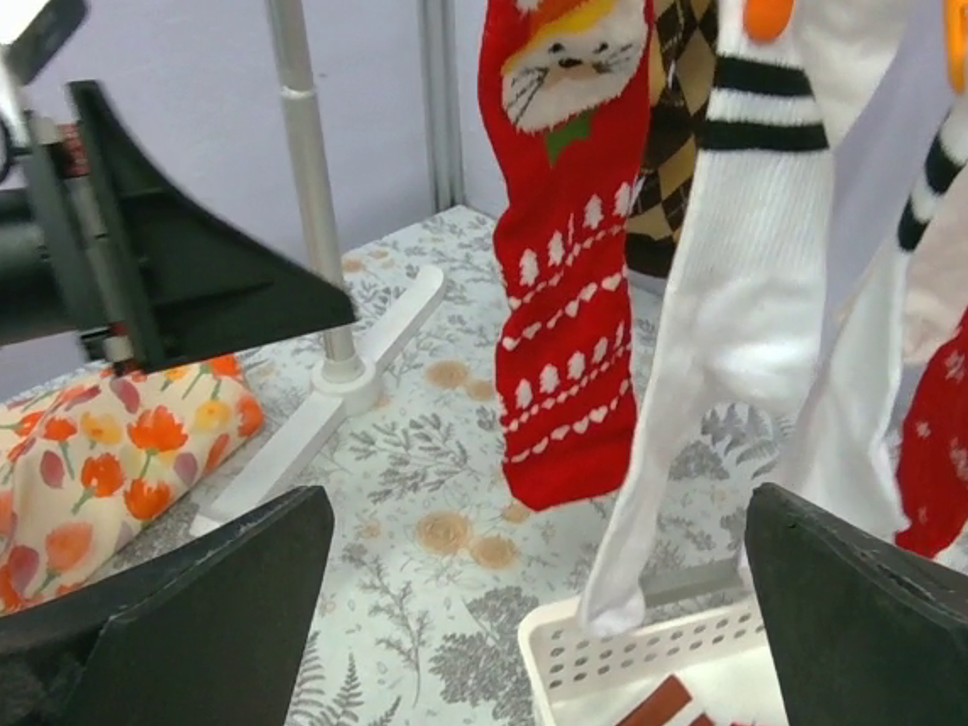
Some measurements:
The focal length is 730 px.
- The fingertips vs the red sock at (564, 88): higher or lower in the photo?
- lower
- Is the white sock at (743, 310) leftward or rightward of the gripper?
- right
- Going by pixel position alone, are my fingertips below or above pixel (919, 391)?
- below
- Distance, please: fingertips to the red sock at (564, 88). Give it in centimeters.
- 15.7 cm
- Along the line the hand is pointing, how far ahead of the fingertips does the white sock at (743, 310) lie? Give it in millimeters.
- 127 mm
